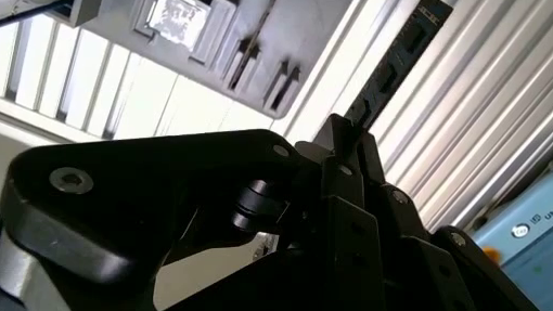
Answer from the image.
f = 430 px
the ram estimated length: 4.8 cm
sensor-to-ram distance: 13.9 cm
